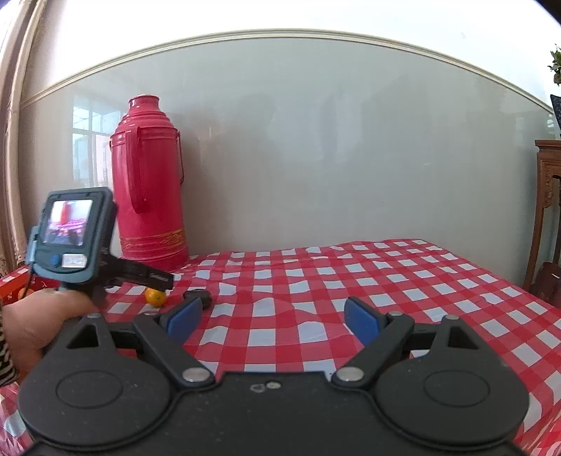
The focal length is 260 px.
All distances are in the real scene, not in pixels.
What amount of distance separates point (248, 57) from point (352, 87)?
0.857 feet

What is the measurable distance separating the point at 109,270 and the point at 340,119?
560 mm

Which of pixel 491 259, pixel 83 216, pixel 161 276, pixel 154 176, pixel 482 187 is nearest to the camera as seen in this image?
pixel 83 216

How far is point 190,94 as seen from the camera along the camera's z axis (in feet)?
1.73

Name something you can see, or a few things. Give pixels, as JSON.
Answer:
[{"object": "orange fruit", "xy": [155, 296]}, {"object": "carved wooden stand", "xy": [544, 169]}, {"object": "dark fruit", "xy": [203, 295]}]

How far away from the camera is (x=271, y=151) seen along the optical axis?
1.858 feet

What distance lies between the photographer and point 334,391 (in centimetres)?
5.1

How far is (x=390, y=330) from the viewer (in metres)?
0.08

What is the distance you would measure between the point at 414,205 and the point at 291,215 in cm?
32.7

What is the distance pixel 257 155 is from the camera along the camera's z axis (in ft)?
1.86

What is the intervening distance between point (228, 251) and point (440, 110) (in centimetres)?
68.3

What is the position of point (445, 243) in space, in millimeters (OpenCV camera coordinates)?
(489, 15, 628)

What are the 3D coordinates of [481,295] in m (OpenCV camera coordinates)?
(0.308, 0.084, 0.289)

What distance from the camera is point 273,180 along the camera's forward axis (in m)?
0.58

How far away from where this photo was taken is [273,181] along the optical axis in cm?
58.3

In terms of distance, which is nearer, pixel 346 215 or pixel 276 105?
pixel 276 105

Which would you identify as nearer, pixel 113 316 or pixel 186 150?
pixel 113 316

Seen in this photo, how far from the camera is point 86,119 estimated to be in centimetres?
52.0
